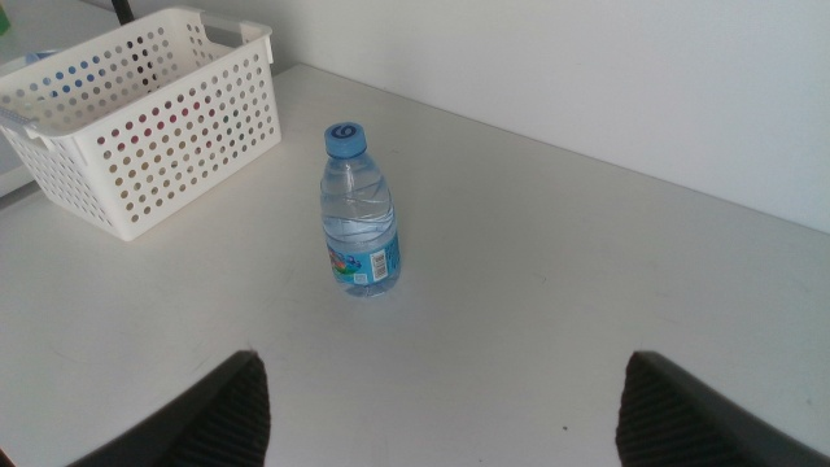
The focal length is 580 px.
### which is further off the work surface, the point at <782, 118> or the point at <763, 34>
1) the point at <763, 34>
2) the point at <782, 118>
1)

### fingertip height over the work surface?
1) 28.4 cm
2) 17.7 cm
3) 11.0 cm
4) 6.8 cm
1)

